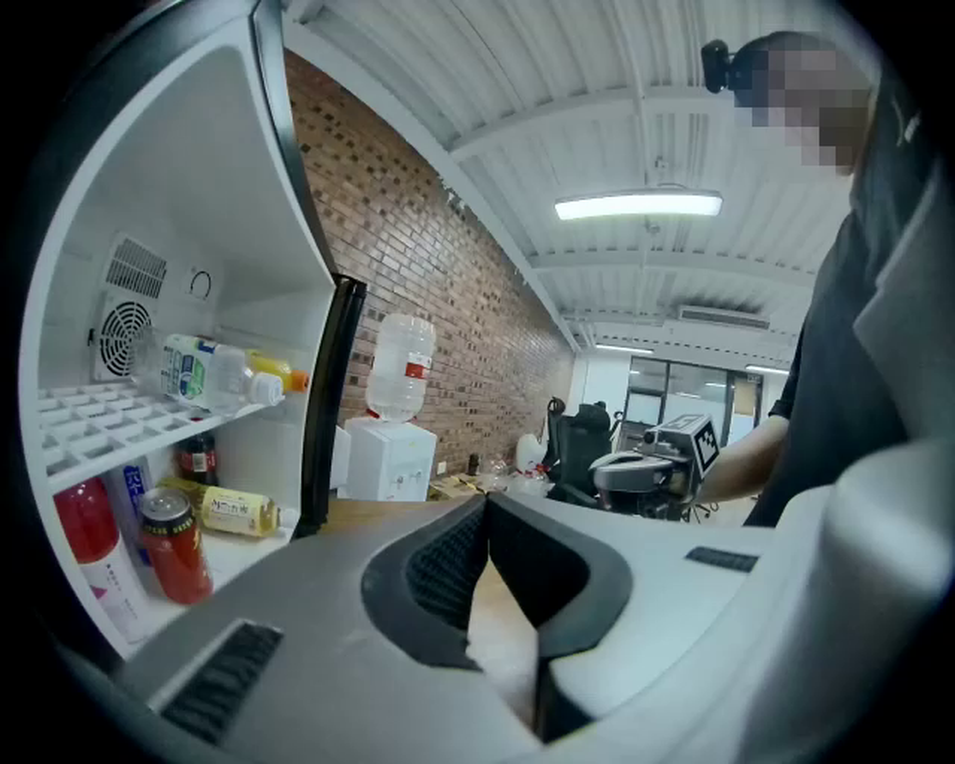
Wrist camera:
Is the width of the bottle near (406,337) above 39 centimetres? no
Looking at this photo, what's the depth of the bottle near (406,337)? around 90 centimetres
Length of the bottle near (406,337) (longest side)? around 44 centimetres
